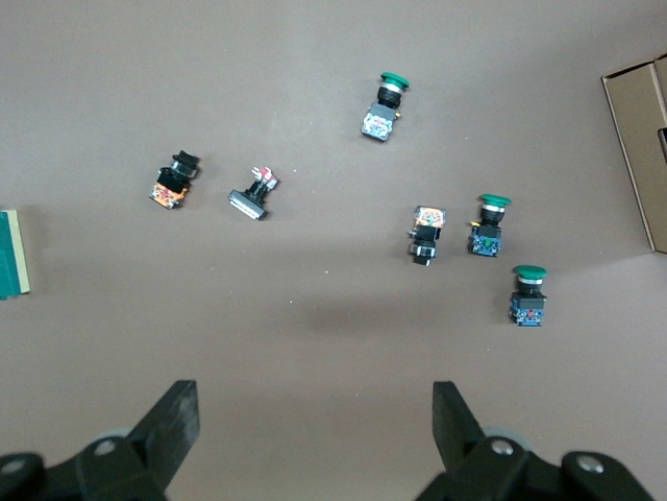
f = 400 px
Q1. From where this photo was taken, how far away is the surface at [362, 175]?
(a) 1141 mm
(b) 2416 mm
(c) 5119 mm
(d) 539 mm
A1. (d)

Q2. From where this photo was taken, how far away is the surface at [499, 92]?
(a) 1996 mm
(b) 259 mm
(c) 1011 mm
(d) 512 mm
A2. (d)

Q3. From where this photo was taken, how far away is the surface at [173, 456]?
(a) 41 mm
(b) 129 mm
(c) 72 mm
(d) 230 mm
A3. (b)

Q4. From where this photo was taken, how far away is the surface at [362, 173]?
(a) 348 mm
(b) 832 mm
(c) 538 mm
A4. (c)

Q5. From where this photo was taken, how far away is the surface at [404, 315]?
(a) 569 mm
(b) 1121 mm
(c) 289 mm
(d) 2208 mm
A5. (a)

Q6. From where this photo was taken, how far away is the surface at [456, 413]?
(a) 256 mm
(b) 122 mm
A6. (b)

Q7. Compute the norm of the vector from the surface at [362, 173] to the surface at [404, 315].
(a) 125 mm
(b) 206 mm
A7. (b)

